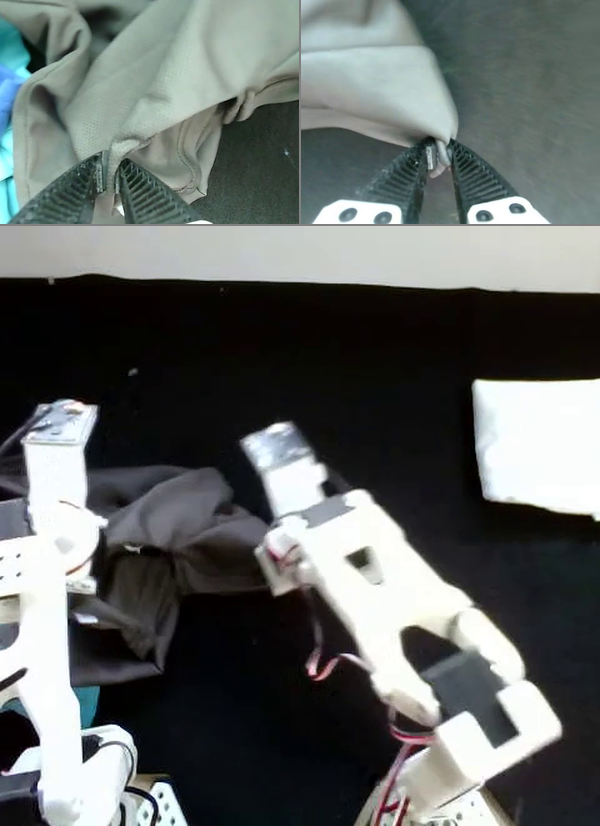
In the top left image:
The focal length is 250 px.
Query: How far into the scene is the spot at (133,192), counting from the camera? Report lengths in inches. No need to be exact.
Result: 4 in
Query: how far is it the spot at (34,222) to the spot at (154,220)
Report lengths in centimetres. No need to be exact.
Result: 4 cm
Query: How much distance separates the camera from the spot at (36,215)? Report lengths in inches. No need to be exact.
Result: 3 in
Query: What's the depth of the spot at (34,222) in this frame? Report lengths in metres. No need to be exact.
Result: 0.08 m
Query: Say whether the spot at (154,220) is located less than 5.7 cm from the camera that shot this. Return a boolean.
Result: false
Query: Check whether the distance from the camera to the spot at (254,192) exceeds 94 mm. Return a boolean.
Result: true
